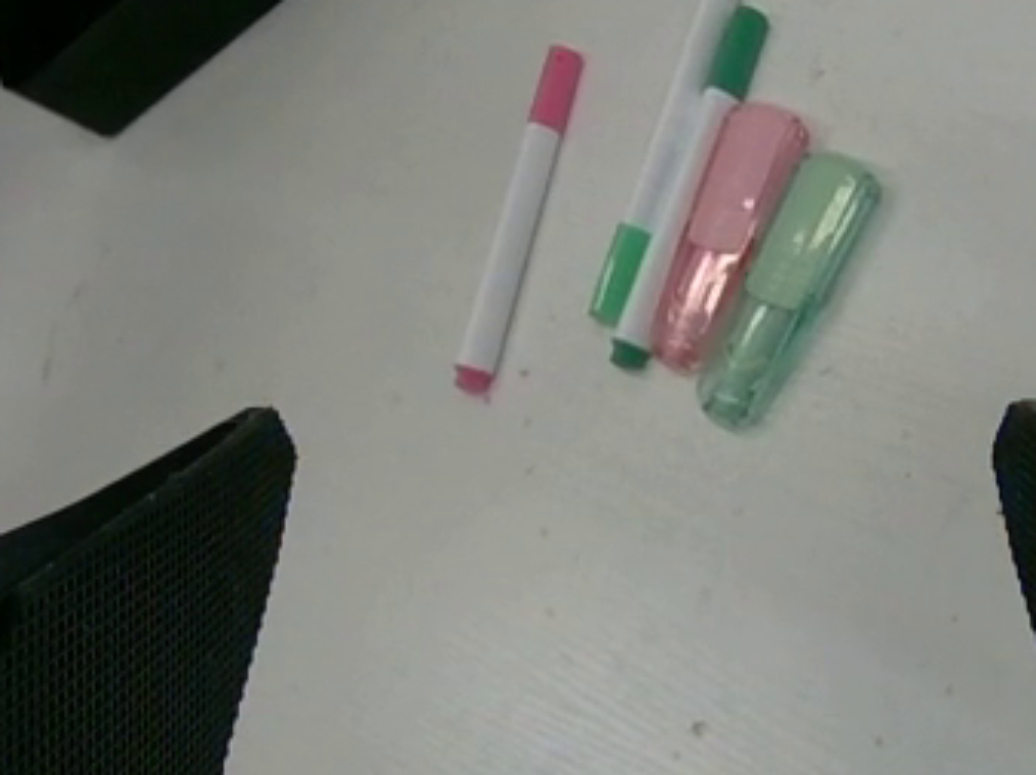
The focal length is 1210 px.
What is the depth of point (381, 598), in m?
0.385
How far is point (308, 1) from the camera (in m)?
0.494
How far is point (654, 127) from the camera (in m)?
0.399
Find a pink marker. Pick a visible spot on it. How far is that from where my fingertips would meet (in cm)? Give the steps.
Where the fingertips would meet: pixel (641, 412), depth ~ 14.9 cm
Pink marker: pixel (550, 111), depth ~ 41.1 cm
Forward = object depth - fingertip depth = 41.1 - 14.9 = 26.2 cm
Right of the fingertips ~ -3.3 cm
Down from the fingertips ~ -7.1 cm
Straight-line distance = sqrt(forward**2 + right**2 + down**2) = sqrt(26.2**2 + (-3.3)**2 + (-7.1)**2) = 27.3 cm
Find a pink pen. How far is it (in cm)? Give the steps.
Position in the image: (761, 142)
Edge pixels: (659, 357), (779, 109)
Size in the image = sqrt((779 - 659)**2 + (357 - 109)**2) = 276 px
Real size ~ 8.4 cm
Distance = focal length * real size / size in the image = 1210 * 8.4 / 276 = 36.8 cm
